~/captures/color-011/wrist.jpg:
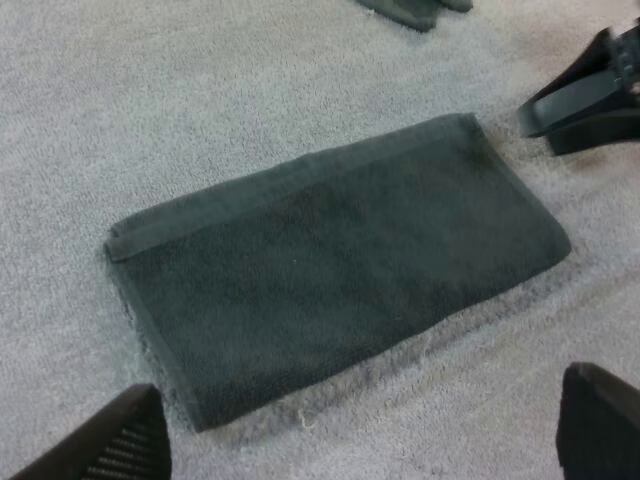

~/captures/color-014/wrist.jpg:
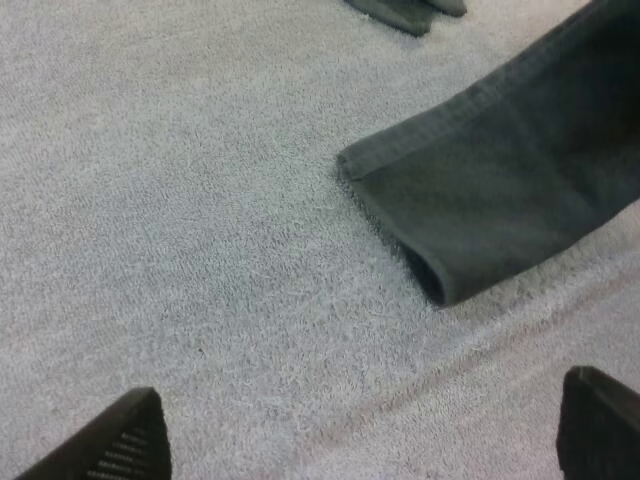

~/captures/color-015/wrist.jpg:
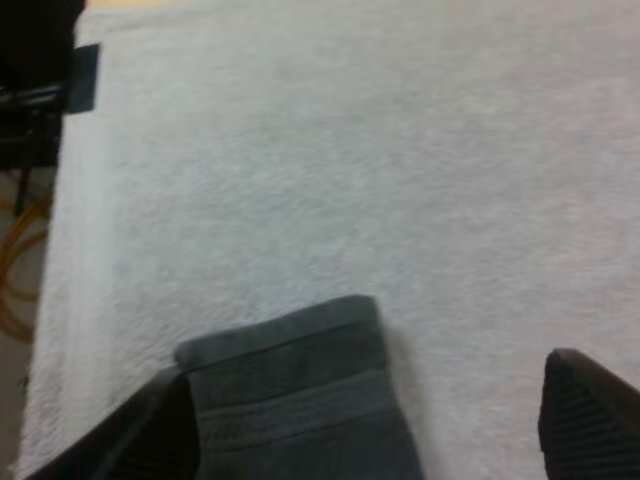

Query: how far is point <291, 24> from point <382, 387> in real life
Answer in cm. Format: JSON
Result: {"value_cm": 31.5}
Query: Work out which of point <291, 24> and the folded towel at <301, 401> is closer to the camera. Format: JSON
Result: {"value": "folded towel at <301, 401>"}
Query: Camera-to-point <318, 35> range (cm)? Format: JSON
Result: {"value_cm": 49.8}
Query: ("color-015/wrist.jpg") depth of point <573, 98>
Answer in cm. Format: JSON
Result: {"value_cm": 44.9}
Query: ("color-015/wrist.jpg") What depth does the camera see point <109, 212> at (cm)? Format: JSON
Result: {"value_cm": 44.7}
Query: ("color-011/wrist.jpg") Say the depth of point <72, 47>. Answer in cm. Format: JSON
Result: {"value_cm": 41.2}
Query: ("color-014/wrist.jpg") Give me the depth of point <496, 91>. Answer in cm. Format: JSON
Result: {"value_cm": 43.8}
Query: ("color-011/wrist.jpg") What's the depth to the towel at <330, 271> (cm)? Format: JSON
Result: {"value_cm": 38.0}
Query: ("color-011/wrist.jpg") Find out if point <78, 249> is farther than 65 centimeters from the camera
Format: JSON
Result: {"value": false}
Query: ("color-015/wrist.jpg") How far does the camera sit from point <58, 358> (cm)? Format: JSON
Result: {"value_cm": 40.4}
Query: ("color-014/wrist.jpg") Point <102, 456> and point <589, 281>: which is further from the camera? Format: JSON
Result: {"value": "point <589, 281>"}
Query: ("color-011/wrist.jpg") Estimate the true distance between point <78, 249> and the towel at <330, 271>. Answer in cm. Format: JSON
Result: {"value_cm": 14.7}
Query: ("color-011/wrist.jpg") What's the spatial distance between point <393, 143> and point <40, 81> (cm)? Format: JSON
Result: {"value_cm": 23.8}
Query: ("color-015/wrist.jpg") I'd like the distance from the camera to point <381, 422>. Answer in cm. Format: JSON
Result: {"value_cm": 34.3}
